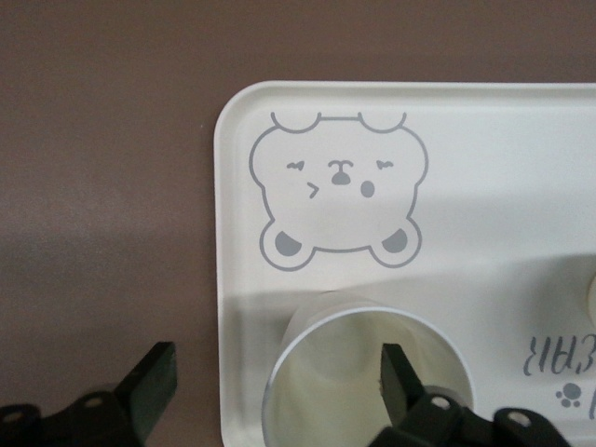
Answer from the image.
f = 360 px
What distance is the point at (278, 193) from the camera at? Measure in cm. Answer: Roughly 20.6 cm
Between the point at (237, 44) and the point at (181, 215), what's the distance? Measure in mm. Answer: Roughly 104 mm
